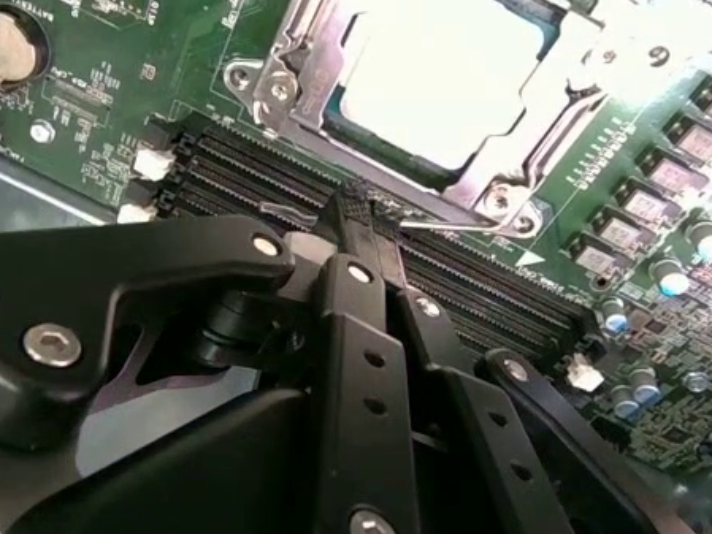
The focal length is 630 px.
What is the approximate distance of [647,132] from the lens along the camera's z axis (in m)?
0.174

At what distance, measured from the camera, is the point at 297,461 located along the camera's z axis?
0.077 meters

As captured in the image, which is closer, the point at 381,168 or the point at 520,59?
the point at 520,59

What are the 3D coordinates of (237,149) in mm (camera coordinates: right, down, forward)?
(-36, -35, 188)

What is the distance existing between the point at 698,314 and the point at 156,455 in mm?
187

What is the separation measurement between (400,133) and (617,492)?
107 mm

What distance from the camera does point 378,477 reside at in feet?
0.235

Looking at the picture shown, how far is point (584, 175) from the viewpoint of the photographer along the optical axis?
0.598 feet

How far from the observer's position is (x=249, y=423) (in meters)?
0.079

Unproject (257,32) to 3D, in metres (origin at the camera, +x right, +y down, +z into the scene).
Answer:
(-0.027, -0.064, 0.170)

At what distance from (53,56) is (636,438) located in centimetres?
23.5

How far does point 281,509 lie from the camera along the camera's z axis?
0.229ft

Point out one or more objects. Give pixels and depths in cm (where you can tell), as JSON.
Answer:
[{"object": "thin wire locking lever", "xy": [474, 227]}, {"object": "cpu cover", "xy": [435, 178], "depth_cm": 18.2}]

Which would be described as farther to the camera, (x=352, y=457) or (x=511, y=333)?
(x=511, y=333)

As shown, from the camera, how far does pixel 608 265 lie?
0.196 meters

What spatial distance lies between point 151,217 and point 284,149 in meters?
0.046

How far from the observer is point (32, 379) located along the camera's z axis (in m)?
0.065

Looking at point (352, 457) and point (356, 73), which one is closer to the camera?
point (352, 457)
